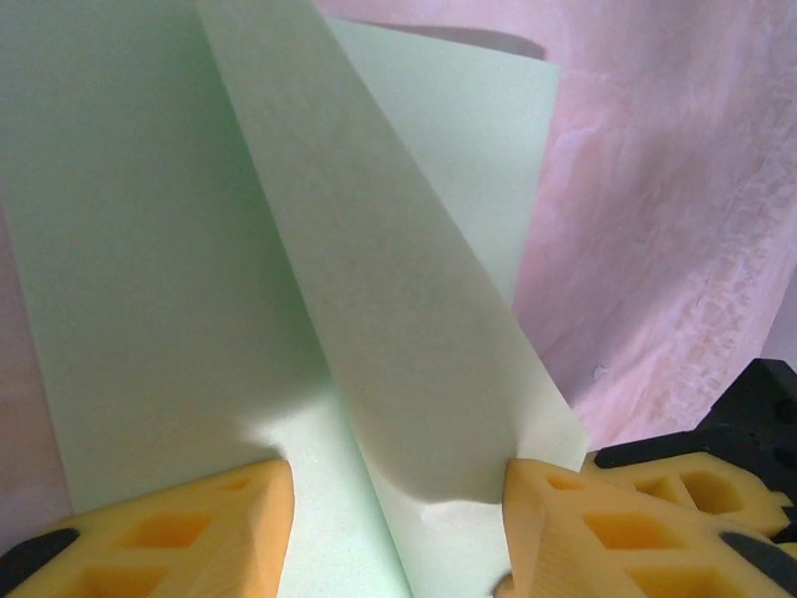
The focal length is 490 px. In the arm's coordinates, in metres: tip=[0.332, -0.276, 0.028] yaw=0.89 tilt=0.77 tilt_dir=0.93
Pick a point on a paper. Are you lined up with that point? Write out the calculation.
Paper: at (446, 389)
Spot straight below the gripper: (394, 482)
Error right in the picture ≈ 0.007 m
Error up in the picture ≈ 0.021 m
Picture right, in the arm's axes = (cos(yaw), sin(yaw)) = (cos(0.89), sin(0.89)) = (0.629, 0.777)
Picture up, in the arm's axes = (-sin(yaw), cos(yaw)) = (-0.777, 0.629)
Move = error right × picture right + error up × picture up = 0.007 × (0.629, 0.777) + 0.021 × (-0.777, 0.629) = (-0.012, 0.019) m
New position = tip + move = (0.332, -0.276) + (-0.012, 0.019) = (0.320, -0.257) m
Length of the move = √((-0.012)² + 0.019²) = 0.022 m
Lined up (within 0.02 m)? 0.022 ≥ 0.02, so no
